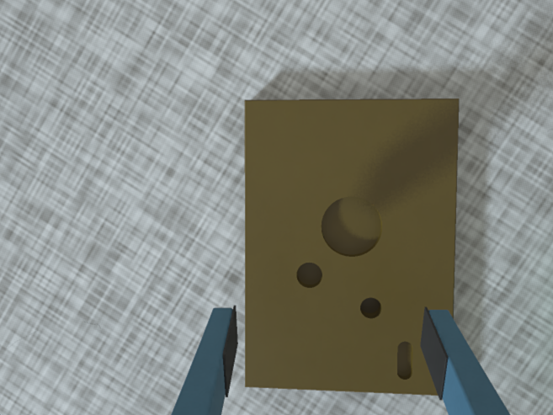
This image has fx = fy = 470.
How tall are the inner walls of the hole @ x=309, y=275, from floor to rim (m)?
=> 0.005
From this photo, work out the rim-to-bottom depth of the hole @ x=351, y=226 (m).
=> 0.004
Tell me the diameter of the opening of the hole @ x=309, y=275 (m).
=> 0.010
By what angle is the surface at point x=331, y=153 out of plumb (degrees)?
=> 90
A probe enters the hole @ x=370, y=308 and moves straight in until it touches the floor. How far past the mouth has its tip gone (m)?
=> 0.007
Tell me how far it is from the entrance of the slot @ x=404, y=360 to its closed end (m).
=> 0.003
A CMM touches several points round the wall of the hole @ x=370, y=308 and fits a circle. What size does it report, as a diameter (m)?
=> 0.008
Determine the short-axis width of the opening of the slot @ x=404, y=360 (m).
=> 0.006
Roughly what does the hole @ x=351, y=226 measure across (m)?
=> 0.024
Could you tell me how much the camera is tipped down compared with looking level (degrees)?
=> 82
